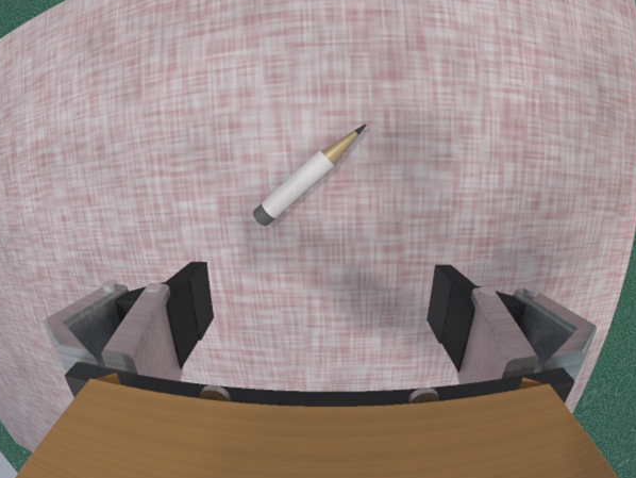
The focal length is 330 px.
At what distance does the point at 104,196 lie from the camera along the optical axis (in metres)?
0.237

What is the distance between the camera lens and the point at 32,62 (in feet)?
0.658

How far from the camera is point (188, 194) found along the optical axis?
0.765 feet

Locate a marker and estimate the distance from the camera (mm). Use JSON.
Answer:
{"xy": [303, 179], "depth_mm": 212}

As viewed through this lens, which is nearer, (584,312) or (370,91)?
(370,91)

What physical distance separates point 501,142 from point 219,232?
0.217 meters

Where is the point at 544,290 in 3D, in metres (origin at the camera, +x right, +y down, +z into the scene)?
(0.196, 0.044, 0.241)

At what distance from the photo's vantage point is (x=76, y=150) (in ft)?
0.742

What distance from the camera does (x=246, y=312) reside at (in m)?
0.261

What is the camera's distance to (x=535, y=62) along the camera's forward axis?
186 millimetres

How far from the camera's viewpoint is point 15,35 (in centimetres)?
19.1

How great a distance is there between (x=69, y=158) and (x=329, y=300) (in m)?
0.254

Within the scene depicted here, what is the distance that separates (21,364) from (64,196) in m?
0.305

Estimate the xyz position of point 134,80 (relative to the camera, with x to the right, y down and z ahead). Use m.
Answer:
(-0.140, -0.120, 0.208)

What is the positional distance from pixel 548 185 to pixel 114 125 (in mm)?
343

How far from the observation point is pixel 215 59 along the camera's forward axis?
0.202 metres

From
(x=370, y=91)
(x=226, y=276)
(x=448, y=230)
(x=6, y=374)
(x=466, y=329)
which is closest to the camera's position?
(x=466, y=329)
